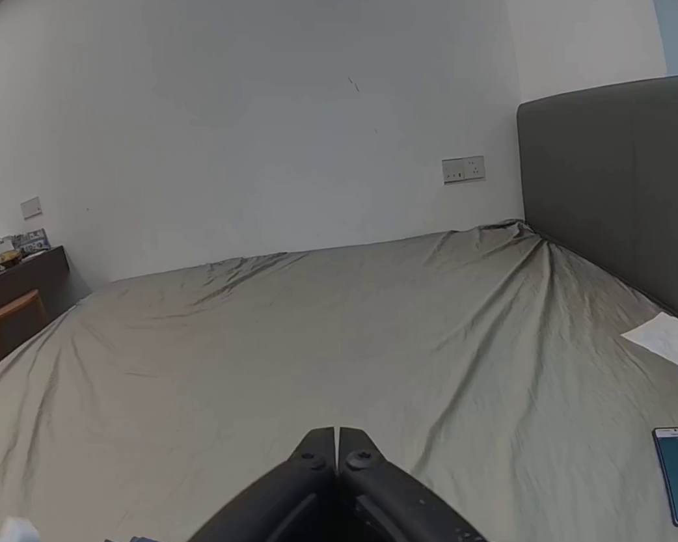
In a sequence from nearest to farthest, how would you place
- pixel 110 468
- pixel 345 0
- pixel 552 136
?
1. pixel 110 468
2. pixel 552 136
3. pixel 345 0

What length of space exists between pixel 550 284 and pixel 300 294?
0.704 meters

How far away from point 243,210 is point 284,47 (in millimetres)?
701

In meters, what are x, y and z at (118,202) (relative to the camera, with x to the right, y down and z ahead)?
(-1.048, -0.324, 1.537)

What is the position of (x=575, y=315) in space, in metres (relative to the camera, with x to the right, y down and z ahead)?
(0.512, 0.097, 0.692)

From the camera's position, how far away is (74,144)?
4.761ft

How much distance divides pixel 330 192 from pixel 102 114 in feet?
3.784

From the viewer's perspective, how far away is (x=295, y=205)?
150.1 cm

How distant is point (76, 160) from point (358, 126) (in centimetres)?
137.5

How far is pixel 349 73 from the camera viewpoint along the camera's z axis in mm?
1321

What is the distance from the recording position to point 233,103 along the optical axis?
4.521 ft

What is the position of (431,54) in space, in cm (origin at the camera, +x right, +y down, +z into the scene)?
(36.2, -85.8, 127.3)

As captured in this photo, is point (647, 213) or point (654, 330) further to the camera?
point (647, 213)

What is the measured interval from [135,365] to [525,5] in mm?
1726

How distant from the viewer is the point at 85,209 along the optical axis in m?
1.556

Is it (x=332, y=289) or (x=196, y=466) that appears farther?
(x=332, y=289)

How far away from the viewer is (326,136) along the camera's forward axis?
4.618ft

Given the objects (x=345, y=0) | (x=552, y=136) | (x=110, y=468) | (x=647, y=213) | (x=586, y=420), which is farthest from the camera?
(x=345, y=0)

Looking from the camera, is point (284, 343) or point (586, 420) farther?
point (284, 343)

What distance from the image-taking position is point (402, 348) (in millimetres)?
727

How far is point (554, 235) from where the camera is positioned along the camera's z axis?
114.5cm

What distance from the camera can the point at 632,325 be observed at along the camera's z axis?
0.604 m

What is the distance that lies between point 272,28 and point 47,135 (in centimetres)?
127.9
